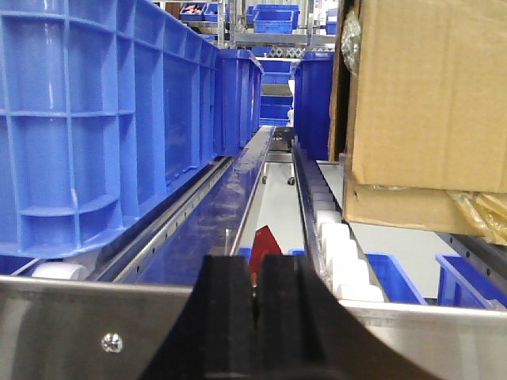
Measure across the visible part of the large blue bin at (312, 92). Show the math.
Physical span ≈ 16.8 cm
Opposite edges: (308, 156), (315, 51)
Span in the image = sqrt((315 - 308)^2 + (156 - 51)^2) = 105 px
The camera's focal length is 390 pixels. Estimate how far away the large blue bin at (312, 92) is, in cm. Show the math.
Distance = focal length * physical span / span in the image = 390 * 16.8 / 105 = 62.4 cm
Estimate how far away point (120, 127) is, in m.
0.262
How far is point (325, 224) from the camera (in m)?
0.323
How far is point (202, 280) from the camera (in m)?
0.097
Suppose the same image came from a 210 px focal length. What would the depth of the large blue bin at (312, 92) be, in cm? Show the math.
Distance = focal length * physical span / span in the image = 210 * 16.8 / 105 = 33.6 cm
